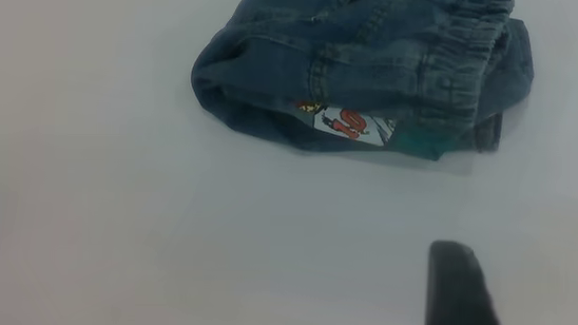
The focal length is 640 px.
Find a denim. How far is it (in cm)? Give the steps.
Position in the image: (376, 31)
Endpoints: (212, 39), (531, 61)
Apparent size = sqrt((531 - 212)^2 + (61 - 39)^2) = 320 px
Actual size: about 26.7 cm
Distance from the camera = focal length * actual size / apparent size = 640 * 26.7 / 320 = 53.4 cm
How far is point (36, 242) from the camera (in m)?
0.470
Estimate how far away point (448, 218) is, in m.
0.484
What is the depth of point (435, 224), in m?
0.481
